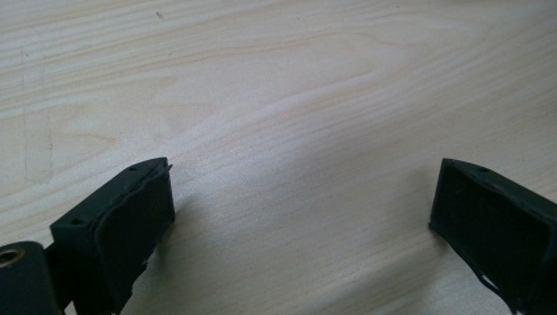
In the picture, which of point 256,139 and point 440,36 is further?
point 440,36

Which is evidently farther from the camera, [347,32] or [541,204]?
[347,32]

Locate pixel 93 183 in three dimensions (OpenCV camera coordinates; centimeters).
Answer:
(-6.9, 0.9, 10.5)

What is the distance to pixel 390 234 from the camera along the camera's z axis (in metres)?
0.098

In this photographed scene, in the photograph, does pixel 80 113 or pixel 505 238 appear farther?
pixel 80 113

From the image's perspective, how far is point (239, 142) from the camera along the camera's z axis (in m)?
0.113

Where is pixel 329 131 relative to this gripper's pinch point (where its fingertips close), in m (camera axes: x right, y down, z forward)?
(0.011, -0.018, 0.002)

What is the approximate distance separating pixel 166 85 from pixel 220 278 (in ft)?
0.278

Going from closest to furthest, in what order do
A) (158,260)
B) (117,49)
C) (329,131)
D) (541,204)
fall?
(541,204) → (158,260) → (329,131) → (117,49)

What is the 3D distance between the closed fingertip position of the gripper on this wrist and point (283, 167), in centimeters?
1.0

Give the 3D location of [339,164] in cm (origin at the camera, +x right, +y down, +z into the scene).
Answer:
(2.3, 0.3, 10.9)

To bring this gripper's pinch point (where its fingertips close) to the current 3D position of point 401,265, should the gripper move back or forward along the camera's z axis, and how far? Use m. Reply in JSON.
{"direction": "back", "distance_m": 0.020}

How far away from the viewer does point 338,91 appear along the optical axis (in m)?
0.124

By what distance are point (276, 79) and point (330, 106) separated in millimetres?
27

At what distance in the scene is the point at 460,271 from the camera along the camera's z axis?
0.306ft

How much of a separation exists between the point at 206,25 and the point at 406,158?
0.114 m

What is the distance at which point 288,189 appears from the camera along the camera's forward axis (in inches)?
4.11

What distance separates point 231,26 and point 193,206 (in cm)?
9.3

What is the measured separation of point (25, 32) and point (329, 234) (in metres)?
0.175

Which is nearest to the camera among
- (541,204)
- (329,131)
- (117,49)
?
(541,204)

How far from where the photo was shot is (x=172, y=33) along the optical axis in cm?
14.1

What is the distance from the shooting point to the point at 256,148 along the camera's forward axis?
0.112 metres

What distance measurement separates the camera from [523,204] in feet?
0.202

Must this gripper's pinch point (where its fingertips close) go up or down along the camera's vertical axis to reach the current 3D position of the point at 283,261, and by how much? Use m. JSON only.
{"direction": "down", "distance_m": 0.027}

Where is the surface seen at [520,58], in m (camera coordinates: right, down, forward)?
(0.114, -0.047, 0.133)

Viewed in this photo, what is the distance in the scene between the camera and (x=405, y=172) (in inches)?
4.23
